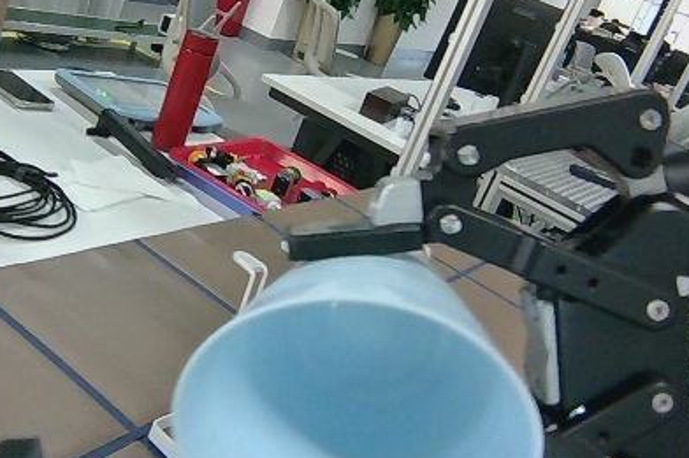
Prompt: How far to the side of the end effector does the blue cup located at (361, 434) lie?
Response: Right 0.7 in

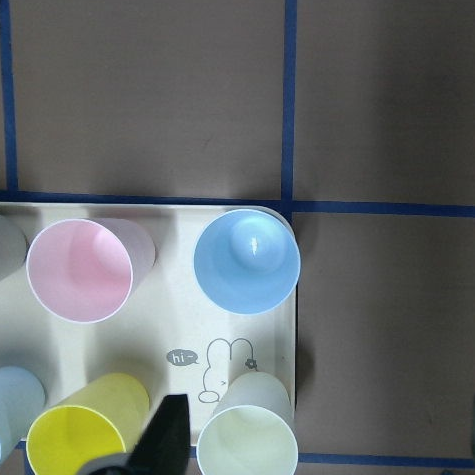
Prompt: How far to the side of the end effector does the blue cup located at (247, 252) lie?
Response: Left 2.4 in

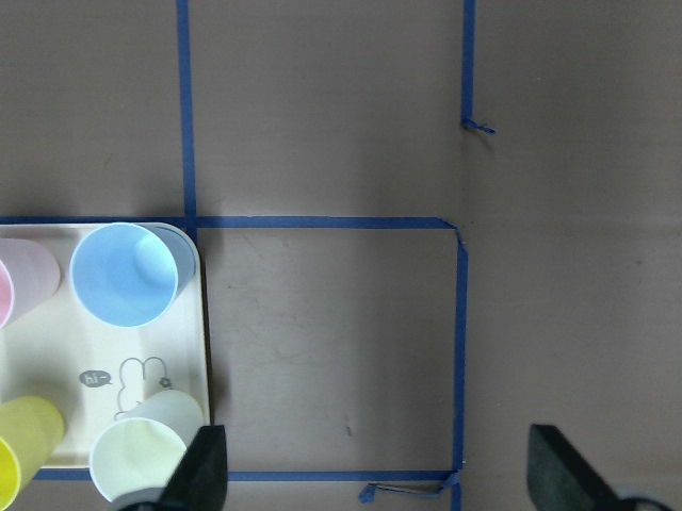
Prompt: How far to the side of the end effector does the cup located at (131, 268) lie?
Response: Left 7.8 in

